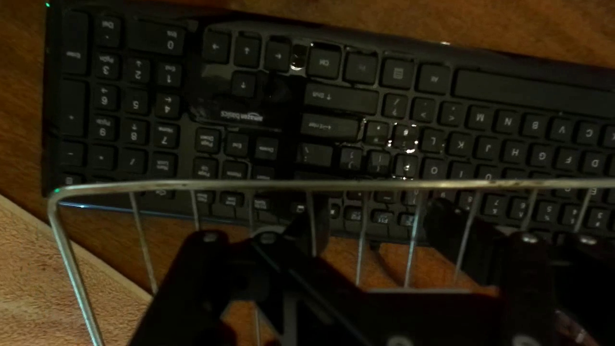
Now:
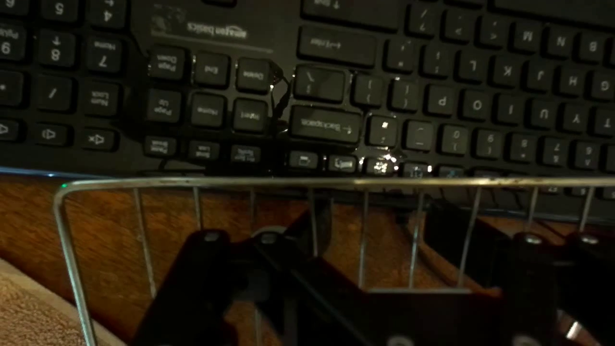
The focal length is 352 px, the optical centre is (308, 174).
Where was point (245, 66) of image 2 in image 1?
[260, 142]
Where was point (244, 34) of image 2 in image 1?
[261, 118]
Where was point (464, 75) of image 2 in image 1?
[425, 149]
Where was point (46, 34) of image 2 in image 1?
[127, 122]
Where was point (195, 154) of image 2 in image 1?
[225, 203]
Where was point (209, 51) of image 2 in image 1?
[235, 131]
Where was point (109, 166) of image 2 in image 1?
[169, 208]
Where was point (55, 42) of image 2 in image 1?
[133, 127]
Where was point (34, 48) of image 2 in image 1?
[119, 130]
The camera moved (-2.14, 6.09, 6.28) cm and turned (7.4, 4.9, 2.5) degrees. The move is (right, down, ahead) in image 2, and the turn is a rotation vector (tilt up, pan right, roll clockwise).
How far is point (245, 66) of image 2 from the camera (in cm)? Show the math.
Match in image 1: (260, 142)
Lens distortion: small
Corrected for the turn = (260, 142) rotated by (-7.4, -4.9, -2.5) degrees = (229, 190)
Parallax in y = 190 - 66 = 124 px
Pixels from centre = 190 - 174 = 16 px
Depth = (focal length * move down - pixels from centre * move ahead) / parallax = (352 * 6.09 - 16 * 6.28) / 124 = (2143.68 - 100.48) / 124 = 2043.2 / 124 = 16.5 cm
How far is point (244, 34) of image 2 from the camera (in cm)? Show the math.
Match in image 1: (261, 118)
Lens distortion: small
Corrected for the turn = (261, 118) rotated by (-7.4, -4.9, -2.5) degrees = (229, 166)
Parallax in y = 166 - 34 = 132 px
Pixels from centre = 166 - 174 = -8 px
Depth = (focal length * move down - pixels from centre * move ahead) / parallax = (352 * 6.09 - (-8) * 6.28) / 132 = (2143.68 - (-50.24)) / 132 = 2193.92 / 132 = 16.6 cm
